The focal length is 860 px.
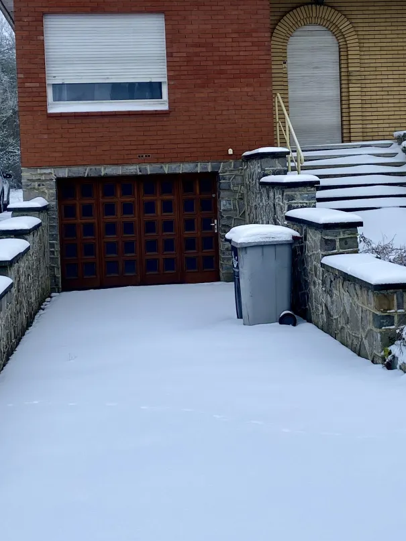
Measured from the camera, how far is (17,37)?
40.6 feet

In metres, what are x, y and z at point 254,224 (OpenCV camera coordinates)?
(0.58, -0.52, 9.75)

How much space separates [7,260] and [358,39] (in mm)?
8460

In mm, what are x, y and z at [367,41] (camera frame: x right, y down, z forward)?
(2806, -3909, 14235)

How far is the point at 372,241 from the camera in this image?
10007 mm

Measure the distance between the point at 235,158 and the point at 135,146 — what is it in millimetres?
1512

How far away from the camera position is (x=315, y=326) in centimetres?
848

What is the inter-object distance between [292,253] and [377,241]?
1.47 metres

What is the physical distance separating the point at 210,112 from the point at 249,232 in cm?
443

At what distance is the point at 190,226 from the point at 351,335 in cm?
612

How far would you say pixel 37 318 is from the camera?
1030 centimetres

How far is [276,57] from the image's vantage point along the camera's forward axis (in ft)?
46.8

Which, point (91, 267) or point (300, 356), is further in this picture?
point (91, 267)

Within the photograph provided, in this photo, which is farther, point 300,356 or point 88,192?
point 88,192

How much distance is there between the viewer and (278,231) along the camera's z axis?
347 inches

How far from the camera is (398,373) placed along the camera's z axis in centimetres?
651

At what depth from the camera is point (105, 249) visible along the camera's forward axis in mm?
13087

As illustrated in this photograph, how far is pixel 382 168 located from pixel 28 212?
207 inches

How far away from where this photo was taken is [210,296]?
11.3 meters

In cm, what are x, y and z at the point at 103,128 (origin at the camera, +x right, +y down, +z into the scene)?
(-147, -210, 1262)

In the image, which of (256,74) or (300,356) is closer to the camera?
(300,356)
